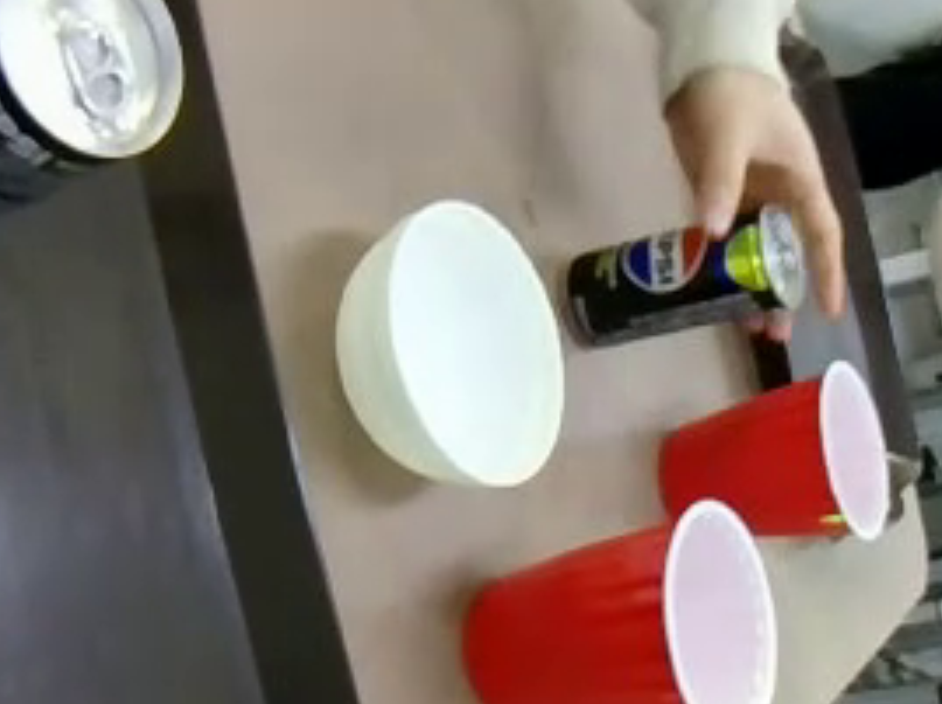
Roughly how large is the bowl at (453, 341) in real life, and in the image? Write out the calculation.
Physical size ≈ 10.9 cm
Opposite edges: (449, 201), (449, 485)
Apparent size = 485 - 201 = 284 px
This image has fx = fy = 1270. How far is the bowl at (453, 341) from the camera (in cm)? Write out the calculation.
Depth = focal length * physical size / apparent size = 1270 * 10.9 / 284 = 48.7 cm
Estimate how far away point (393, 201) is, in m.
0.530
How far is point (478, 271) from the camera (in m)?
0.494
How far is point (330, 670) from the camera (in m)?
0.414
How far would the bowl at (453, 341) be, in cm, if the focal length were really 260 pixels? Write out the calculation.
Depth = focal length * physical size / apparent size = 260 * 10.9 / 284 = 10.0 cm
